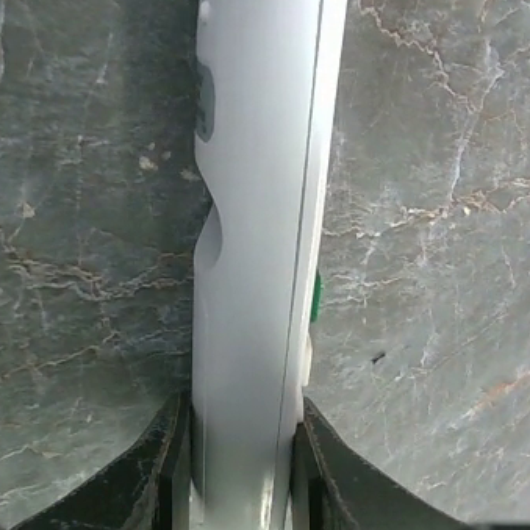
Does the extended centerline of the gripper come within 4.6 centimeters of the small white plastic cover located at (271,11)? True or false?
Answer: false
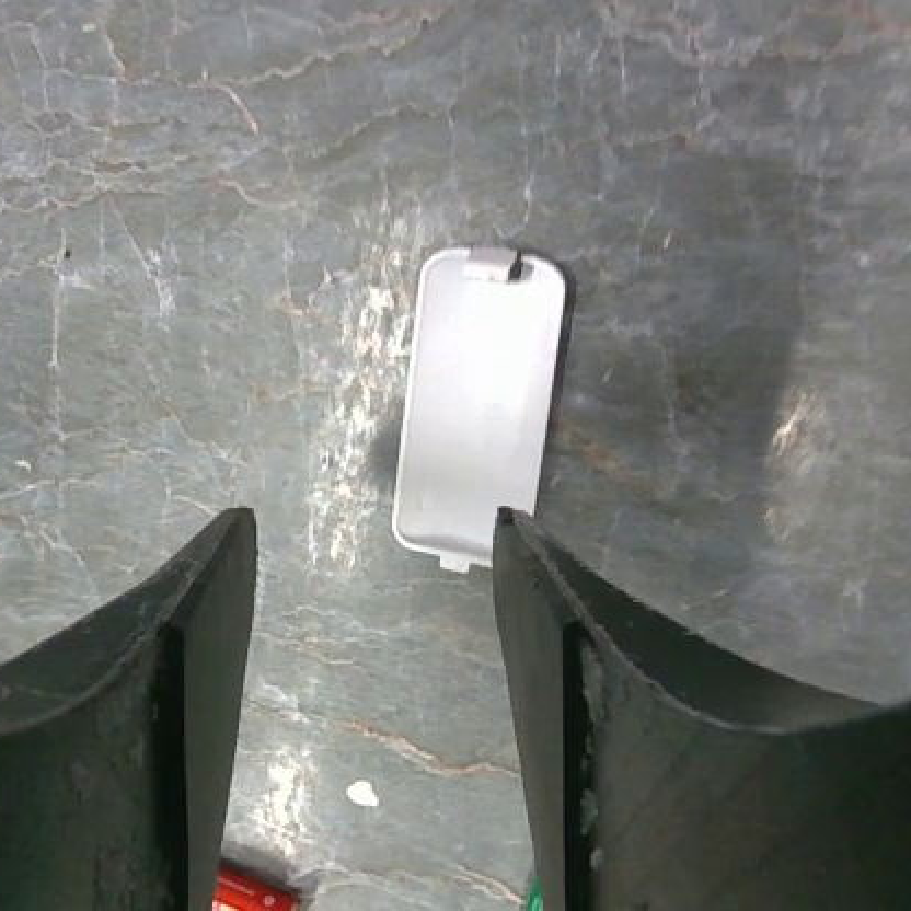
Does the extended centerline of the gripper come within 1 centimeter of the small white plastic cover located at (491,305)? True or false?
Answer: false
